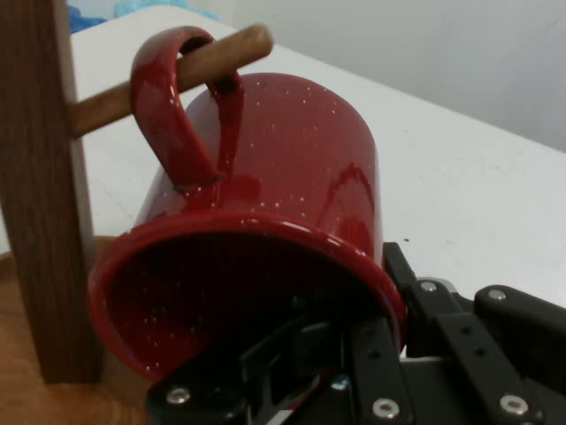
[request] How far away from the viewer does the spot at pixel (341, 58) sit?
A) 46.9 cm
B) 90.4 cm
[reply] B) 90.4 cm
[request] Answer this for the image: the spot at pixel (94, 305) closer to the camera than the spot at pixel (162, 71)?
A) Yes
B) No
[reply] B) No
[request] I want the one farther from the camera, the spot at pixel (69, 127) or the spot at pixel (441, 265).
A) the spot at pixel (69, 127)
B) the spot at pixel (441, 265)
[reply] B) the spot at pixel (441, 265)
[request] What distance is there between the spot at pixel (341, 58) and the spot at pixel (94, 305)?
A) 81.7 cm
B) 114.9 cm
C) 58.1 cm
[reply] A) 81.7 cm
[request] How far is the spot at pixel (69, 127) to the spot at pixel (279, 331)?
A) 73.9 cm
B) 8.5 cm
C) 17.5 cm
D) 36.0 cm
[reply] B) 8.5 cm
